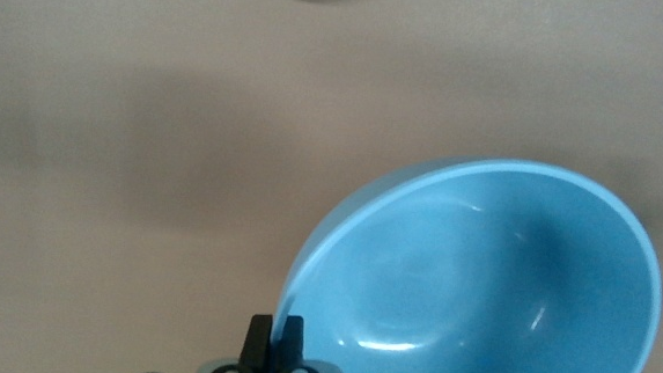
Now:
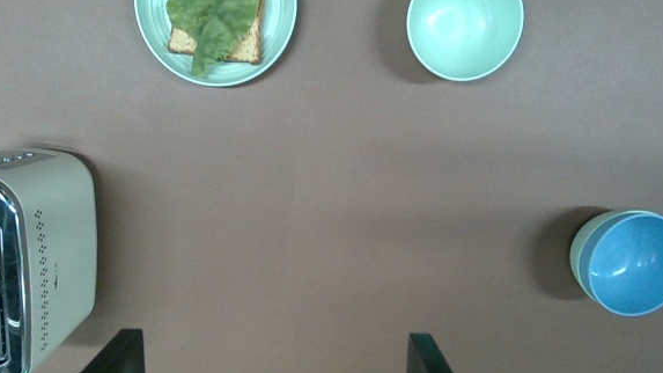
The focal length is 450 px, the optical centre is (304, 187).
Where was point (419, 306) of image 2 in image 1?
[238, 318]
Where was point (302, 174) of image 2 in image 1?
[48, 125]
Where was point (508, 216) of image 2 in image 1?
hidden
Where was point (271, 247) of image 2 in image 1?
[13, 230]
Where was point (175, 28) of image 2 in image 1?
out of view
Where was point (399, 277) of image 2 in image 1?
[209, 281]
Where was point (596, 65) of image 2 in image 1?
out of view
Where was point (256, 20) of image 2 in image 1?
out of view
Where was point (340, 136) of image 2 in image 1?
[105, 68]
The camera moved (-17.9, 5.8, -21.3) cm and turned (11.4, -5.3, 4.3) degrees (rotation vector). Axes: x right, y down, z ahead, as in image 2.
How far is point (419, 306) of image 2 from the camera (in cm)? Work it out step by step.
Same point in image 1: (238, 318)
Lens distortion: small
With the camera's turn undone = (238, 318) rotated by (-11.4, 5.3, -4.3) degrees = (291, 424)
Shift in x = 291 - 419 = -128 px
Pixels from centre = 291 - 304 = -13 px
Depth = (focal length * move right - pixels from centre * move ahead) / shift = (450 * (-17.9) - (-13) * (-21.3)) / (-128) = (-8055 - 276.9) / (-128) = -8331.9 / (-128) = 65.1 cm
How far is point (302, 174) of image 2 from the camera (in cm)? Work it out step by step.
Same point in image 1: (48, 125)
Lens distortion: small
With the camera's turn undone = (48, 125) rotated by (-11.4, 5.3, -4.3) degrees = (101, 233)
Shift in x = 101 - 302 = -201 px
Pixels from centre = 101 - 304 = -203 px
Depth = (focal length * move right - pixels from centre * move ahead) / shift = (450 * (-17.9) - (-203) * (-21.3)) / (-201) = (-8055 - 4323.9) / (-201) = -12378.9 / (-201) = 61.6 cm
